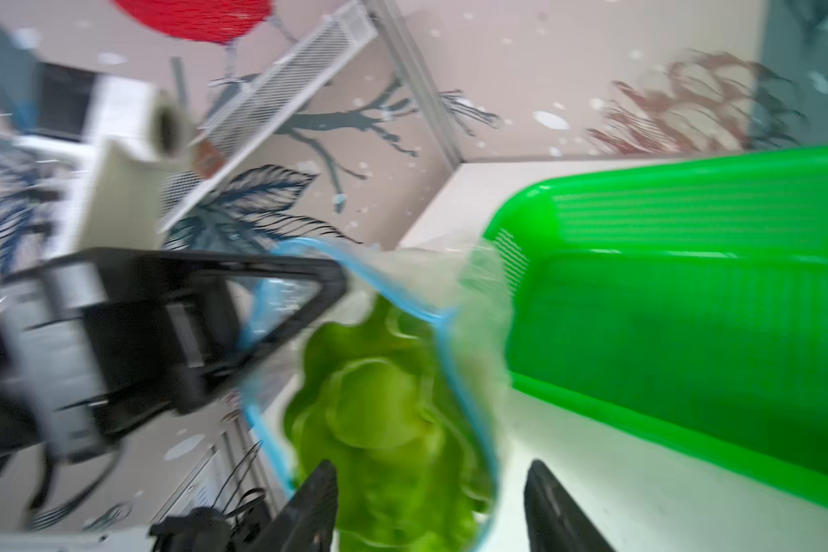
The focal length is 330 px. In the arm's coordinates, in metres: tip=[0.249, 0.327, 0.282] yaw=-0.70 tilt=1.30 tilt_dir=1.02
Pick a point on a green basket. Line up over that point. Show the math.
Green basket: at (703, 278)
Where the gripper would land: below the image
Gap right in the image ≈ 0.193 m
Gap up in the image ≈ 0.228 m
Image right, in the arm's axes = (cos(yaw), sin(yaw)) = (cos(-0.70), sin(-0.70)) = (0.765, -0.644)
Image up, in the arm's axes = (-sin(yaw), cos(yaw)) = (0.644, 0.765)
Move = gap right × image right + gap up × image up = 0.193 × (0.765, -0.644) + 0.228 × (0.644, 0.765) = (0.294, 0.050) m
New position = tip + move = (0.249, 0.327) + (0.294, 0.050) = (0.543, 0.377) m
Distance to move = √(0.294² + 0.050²) = 0.298 m
Lined up before moving (within 0.02 m)? 0.298 ≥ 0.02, so no
